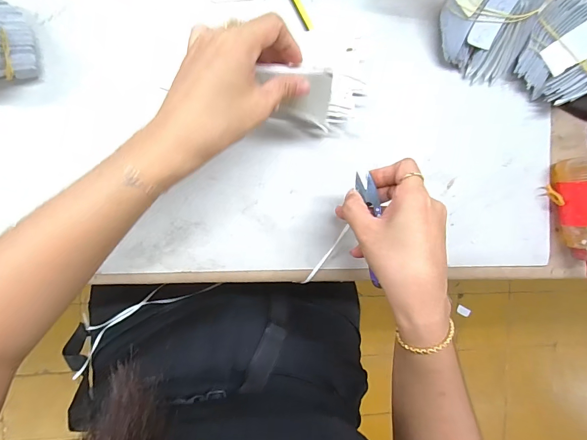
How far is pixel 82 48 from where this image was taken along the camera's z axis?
1.115 feet

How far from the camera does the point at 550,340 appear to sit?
1.327 metres

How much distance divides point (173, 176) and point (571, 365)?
5.505ft

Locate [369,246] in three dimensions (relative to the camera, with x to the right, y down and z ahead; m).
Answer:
(0.060, 0.021, 0.284)

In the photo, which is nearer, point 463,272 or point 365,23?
point 365,23

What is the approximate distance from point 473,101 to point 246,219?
28.7 cm

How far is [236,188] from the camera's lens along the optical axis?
0.368m

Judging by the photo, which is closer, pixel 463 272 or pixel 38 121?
pixel 38 121

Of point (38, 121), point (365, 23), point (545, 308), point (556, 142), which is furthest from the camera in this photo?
point (545, 308)

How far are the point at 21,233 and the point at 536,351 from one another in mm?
1614

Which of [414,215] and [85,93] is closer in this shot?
[414,215]

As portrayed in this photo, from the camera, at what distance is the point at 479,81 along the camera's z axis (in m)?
0.391

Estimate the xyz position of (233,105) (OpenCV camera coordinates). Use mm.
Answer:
(-40, -76, 241)

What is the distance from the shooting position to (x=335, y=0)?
14.50 inches

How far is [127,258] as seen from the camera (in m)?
0.352

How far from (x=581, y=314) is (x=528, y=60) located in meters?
1.335

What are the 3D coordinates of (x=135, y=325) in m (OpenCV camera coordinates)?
(-0.198, 0.132, 0.465)

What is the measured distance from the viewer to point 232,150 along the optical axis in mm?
365

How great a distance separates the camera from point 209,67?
230 millimetres

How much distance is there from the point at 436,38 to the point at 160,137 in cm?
31.7

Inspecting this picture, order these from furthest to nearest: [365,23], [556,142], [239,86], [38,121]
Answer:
[556,142]
[365,23]
[38,121]
[239,86]

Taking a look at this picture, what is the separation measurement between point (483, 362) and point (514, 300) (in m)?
0.251

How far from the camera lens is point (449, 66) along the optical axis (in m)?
0.388
